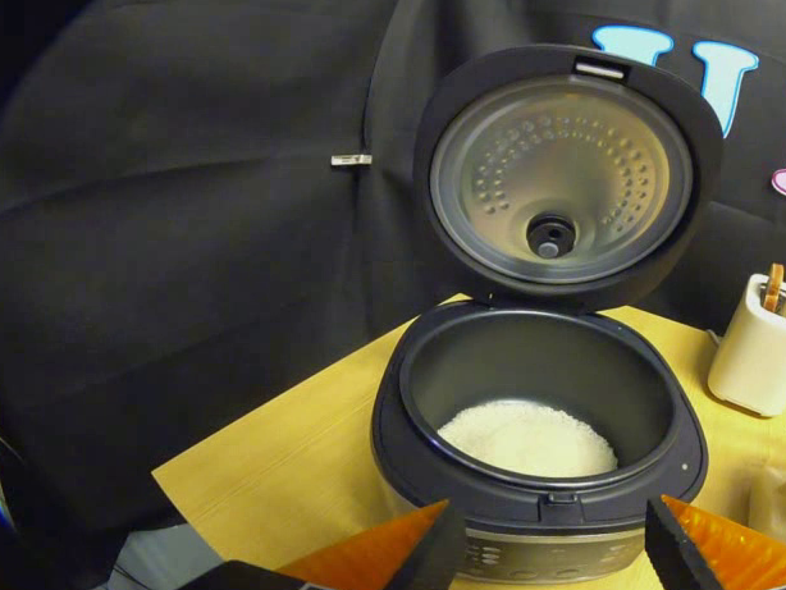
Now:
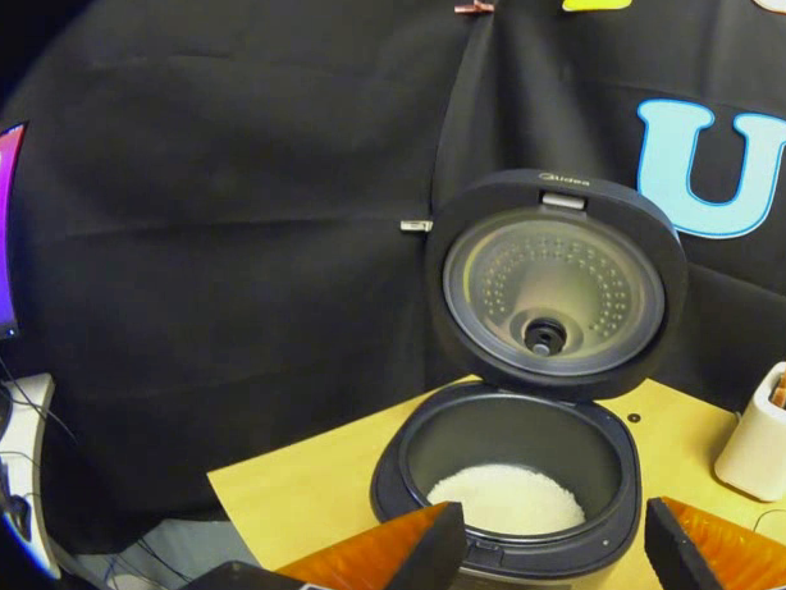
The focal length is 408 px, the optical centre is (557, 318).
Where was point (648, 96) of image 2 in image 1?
[605, 23]
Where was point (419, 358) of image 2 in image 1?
[359, 305]
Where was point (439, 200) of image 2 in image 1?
[372, 134]
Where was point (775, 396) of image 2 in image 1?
[765, 302]
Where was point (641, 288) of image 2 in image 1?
[667, 169]
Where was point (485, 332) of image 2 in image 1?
[479, 237]
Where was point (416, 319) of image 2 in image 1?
[352, 265]
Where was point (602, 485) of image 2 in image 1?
[638, 413]
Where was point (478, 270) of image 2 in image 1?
[475, 160]
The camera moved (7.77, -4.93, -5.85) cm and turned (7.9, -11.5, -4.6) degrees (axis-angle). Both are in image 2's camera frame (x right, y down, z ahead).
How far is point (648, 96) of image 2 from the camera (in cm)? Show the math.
In image 1: (605, 23)
Lens distortion: too large to triangulate
Depth by eye: about 74.0 cm
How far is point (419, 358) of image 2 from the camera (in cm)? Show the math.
In image 1: (359, 305)
Lens distortion: too large to triangulate
Depth by eye: about 109.4 cm
